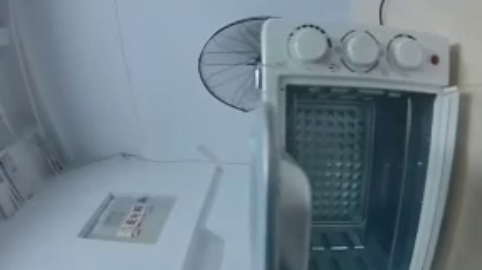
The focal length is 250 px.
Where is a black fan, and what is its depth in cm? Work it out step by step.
Location: (229, 61)
Endpoints: (226, 102), (236, 22)
Apparent size = sqrt((236 - 226)**2 + (102 - 22)**2) = 81 px
Actual size ~ 46.1 cm
Distance from the camera = focal length * actual size / apparent size = 250 * 46.1 / 81 = 142.3 cm
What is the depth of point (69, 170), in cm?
196.5
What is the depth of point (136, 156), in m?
2.092
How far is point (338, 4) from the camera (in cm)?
144.4
